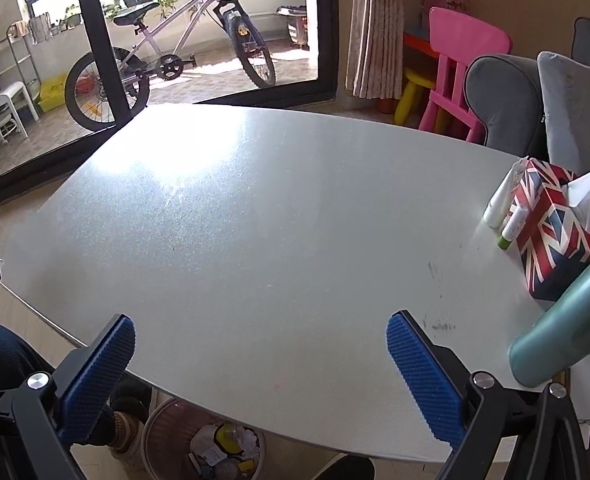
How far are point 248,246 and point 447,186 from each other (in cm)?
31.5

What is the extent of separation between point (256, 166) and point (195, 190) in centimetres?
10.0

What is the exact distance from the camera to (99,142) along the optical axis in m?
1.253

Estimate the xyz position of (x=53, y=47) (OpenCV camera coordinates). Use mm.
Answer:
(-2146, -1768, 1736)

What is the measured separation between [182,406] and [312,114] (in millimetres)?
606

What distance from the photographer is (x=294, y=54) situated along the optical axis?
223.1 cm

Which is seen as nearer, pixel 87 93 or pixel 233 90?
pixel 87 93

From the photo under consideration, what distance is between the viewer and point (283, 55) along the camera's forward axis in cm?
220.4

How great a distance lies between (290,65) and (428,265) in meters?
2.141

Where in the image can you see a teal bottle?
(580, 322)

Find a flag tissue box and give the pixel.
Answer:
(555,227)

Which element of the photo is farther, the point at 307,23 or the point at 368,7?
the point at 307,23

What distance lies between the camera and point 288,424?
0.232 m

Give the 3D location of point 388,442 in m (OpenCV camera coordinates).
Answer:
(0.087, 0.174, 0.218)

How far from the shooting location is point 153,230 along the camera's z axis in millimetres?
378

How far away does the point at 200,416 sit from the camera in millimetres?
540

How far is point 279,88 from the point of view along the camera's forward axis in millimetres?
1467

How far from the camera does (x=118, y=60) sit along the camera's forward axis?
121.0cm

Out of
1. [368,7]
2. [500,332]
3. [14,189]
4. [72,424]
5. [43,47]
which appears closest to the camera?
[72,424]
